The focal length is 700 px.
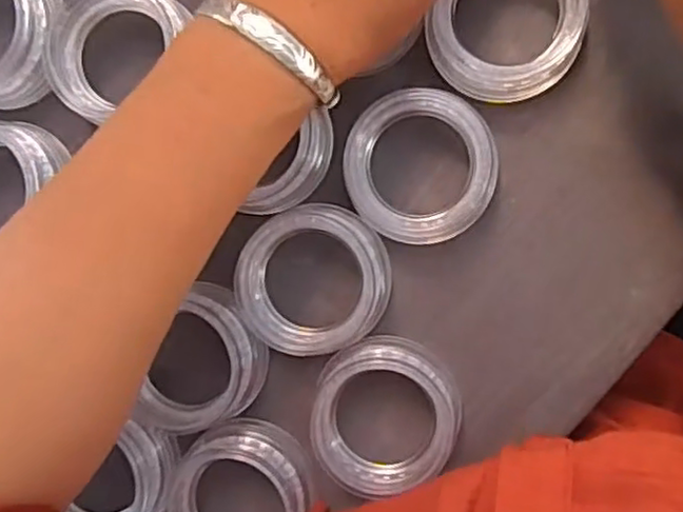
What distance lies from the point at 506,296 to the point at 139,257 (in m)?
0.168

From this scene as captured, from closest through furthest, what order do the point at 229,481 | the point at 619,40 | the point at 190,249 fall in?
the point at 190,249 → the point at 619,40 → the point at 229,481

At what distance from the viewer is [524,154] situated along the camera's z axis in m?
0.313

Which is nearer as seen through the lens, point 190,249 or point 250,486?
point 190,249

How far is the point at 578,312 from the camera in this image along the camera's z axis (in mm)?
315

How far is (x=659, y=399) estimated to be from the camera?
477 mm

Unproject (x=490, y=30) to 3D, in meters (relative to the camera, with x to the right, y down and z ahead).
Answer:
(0.066, -0.100, 0.311)

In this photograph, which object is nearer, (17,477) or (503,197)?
(17,477)

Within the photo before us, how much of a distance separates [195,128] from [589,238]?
179 mm

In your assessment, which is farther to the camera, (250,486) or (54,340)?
(250,486)

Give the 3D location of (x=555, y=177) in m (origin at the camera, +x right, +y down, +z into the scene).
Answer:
(0.095, -0.035, 0.311)

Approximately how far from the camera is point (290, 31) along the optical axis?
0.238 metres

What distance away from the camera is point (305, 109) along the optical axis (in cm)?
24.9

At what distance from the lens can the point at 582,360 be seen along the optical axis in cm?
31.5

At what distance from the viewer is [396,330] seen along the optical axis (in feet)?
1.069

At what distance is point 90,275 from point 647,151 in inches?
9.28

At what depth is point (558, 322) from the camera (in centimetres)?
31.8

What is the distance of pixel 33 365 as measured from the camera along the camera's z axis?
0.223 metres

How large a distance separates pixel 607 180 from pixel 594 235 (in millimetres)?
25

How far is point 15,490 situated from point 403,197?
19.2 centimetres

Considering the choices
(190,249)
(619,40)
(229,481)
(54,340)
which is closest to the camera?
(54,340)

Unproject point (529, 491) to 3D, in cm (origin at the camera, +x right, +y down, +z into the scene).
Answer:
(6.7, 8.4, 25.2)

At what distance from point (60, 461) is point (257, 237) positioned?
0.117 meters
